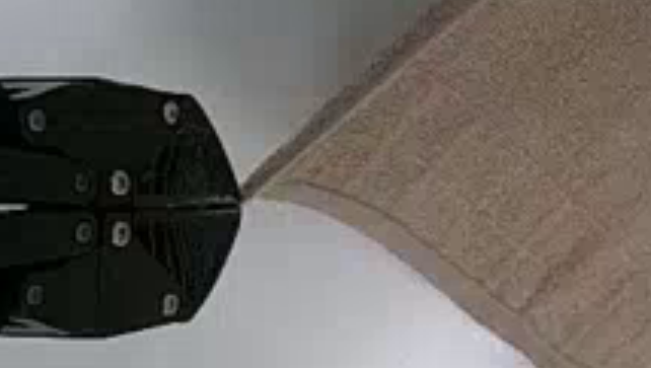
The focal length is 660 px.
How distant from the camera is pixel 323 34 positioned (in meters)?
0.279

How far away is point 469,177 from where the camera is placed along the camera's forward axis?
11.77 inches

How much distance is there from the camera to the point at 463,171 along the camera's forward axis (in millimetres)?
298

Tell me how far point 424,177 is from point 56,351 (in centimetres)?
17.8

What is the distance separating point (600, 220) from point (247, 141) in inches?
6.66

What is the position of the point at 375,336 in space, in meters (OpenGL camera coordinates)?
(0.025, -0.073, -0.317)

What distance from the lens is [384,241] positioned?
30.5 centimetres

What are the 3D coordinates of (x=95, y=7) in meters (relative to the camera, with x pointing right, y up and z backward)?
(-0.085, 0.067, -0.277)

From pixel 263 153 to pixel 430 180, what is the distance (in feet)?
0.245

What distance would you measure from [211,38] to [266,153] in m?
0.052

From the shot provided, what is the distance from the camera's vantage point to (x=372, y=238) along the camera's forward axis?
305 millimetres

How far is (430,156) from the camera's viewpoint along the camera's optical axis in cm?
29.6

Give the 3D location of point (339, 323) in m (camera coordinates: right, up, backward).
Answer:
(0.008, -0.066, -0.314)

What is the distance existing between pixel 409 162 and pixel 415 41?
54mm

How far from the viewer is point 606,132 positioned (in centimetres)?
29.0

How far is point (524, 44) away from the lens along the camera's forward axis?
0.279 metres

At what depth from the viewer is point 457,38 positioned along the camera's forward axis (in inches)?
10.96

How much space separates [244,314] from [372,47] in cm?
13.3
